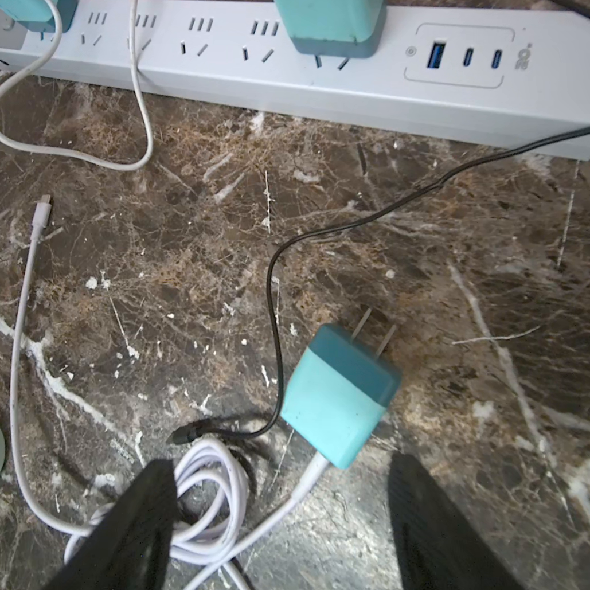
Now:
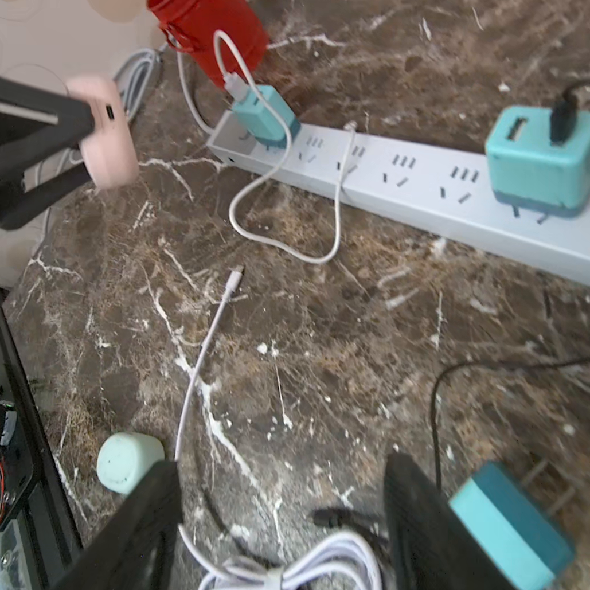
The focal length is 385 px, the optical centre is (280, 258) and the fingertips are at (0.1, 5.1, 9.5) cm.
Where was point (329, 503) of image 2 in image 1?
[189, 418]
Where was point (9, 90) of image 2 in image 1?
out of view
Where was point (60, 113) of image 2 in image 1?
out of view
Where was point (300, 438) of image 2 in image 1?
[149, 365]
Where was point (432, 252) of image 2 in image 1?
[252, 130]
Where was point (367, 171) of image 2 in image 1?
[163, 44]
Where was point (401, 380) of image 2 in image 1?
[240, 273]
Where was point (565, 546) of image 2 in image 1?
[391, 379]
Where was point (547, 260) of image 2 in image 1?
[354, 109]
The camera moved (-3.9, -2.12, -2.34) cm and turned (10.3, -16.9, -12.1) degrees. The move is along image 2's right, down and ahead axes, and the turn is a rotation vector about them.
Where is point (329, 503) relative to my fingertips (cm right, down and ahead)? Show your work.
In image 1: (189, 418)
Lens distortion: small
With the camera's turn undone = (189, 418) rotated by (-10.3, 16.9, 12.1) degrees = (260, 485)
Shift in x = 260 - 329 = -69 px
Pixels from centre = 260 - 280 = -20 px
Depth = (focal length × move right - pixels from centre × move ahead) / shift = (385 × (-3.9) - (-20) × (-2.34)) / (-69) = (-1501.5 - 46.8) / (-69) = -1548.3 / (-69) = 22.4 cm
Right of the camera ≈ 2.8 cm
Down from the camera ≈ 13.2 cm
Offset = (right, down, depth) - fingertips = (2.8, 13.2, 22.4) - (0.1, 5.1, 9.5) = (2.7, 8.1, 12.9) cm
Between the fingers? no
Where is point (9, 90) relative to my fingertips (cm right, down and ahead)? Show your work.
In image 1: out of view, so can't triangulate
Estimated depth ≈ 18.6 cm
Right of the camera ≈ -13.2 cm
Down from the camera ≈ -7.6 cm
Offset = (right, down, depth) - fingertips = (-13.2, -7.6, 18.6) - (0.1, 5.1, 9.5) = (-13.3, -12.7, 9.1) cm
Between the fingers? no
